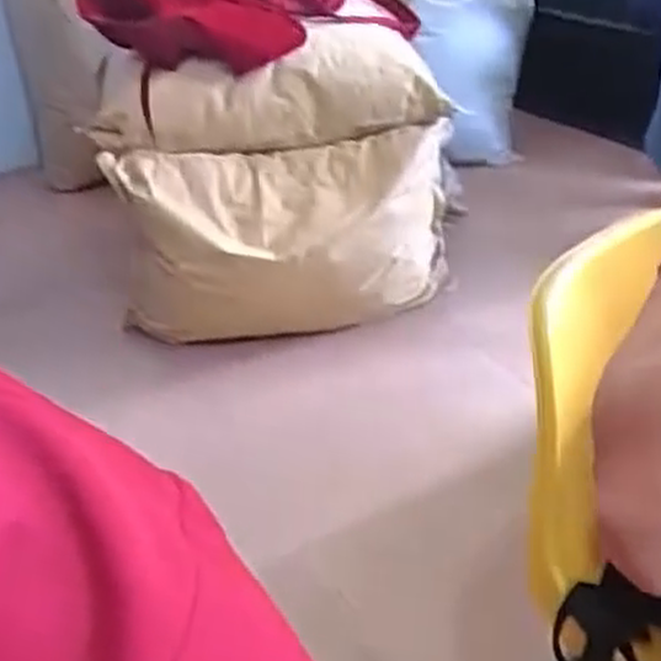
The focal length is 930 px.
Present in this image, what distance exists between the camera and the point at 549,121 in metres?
2.445

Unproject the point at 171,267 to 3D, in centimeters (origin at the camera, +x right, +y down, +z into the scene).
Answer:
(-27.5, -10.9, 163.8)

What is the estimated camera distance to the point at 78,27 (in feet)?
7.115

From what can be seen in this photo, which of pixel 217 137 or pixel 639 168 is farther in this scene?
pixel 639 168

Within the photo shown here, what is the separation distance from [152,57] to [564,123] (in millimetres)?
1206

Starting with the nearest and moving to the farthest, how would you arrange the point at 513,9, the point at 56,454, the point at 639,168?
1. the point at 56,454
2. the point at 639,168
3. the point at 513,9

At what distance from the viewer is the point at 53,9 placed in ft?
7.122

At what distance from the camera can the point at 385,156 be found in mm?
1665

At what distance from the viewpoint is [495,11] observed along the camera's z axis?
237.5 cm

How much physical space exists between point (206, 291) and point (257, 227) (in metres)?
0.144

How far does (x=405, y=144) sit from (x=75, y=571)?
59.52 inches

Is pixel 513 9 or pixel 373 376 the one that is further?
pixel 513 9

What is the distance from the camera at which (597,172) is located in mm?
2230

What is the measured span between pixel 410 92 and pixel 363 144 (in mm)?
137

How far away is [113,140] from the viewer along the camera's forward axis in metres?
1.663

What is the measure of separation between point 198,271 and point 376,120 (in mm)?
430

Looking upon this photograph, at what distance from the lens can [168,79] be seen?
63.94 inches

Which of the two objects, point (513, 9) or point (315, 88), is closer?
point (315, 88)

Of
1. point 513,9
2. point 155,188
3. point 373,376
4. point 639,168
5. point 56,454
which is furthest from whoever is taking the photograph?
point 513,9

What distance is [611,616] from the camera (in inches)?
30.53

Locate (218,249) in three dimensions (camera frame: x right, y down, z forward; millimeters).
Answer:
(-189, -138, 1594)

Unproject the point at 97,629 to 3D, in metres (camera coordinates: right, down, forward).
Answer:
(-0.049, 0.063, 0.203)

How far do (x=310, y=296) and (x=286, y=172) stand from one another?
0.241m
